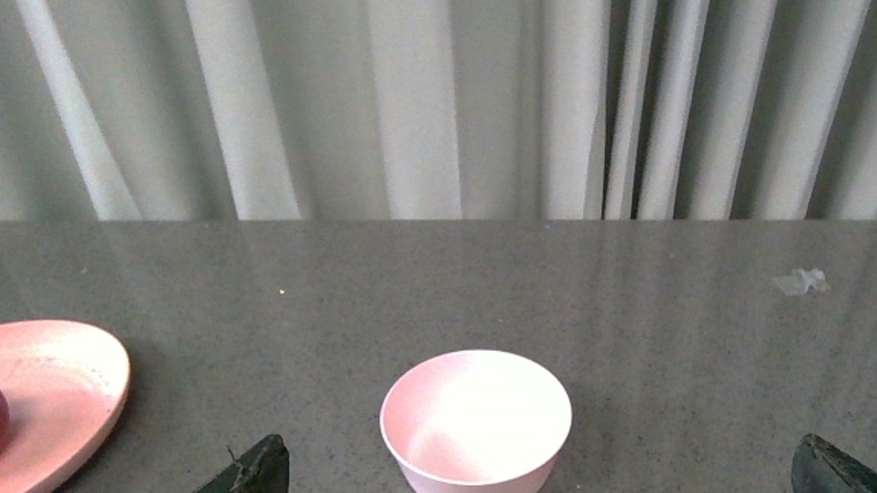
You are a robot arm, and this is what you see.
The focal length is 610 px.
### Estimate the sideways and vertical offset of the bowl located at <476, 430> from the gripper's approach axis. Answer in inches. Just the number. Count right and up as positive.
[-0.7, -8.5]

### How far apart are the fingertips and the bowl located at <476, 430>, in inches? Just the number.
13.2

